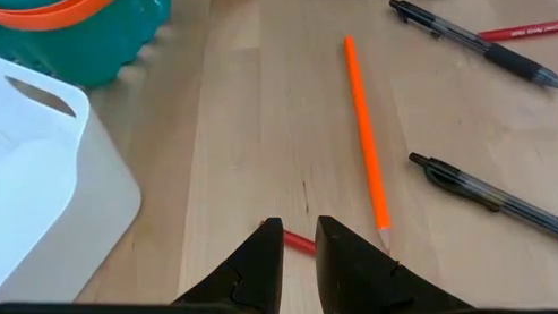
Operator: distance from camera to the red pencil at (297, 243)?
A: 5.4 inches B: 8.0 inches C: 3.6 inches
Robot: B: 8.0 inches
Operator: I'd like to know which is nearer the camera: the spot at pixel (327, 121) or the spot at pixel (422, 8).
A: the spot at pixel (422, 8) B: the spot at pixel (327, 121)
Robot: B: the spot at pixel (327, 121)
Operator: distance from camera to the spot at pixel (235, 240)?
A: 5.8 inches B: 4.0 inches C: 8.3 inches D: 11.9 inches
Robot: C: 8.3 inches
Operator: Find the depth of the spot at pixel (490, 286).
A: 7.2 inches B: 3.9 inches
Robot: A: 7.2 inches
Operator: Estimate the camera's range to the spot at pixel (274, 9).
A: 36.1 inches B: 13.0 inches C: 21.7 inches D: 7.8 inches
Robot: B: 13.0 inches
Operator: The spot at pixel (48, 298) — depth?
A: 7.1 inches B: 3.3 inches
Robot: A: 7.1 inches
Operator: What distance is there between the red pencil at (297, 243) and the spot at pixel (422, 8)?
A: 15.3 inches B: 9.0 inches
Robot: B: 9.0 inches
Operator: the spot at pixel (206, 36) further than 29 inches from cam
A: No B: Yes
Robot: A: No
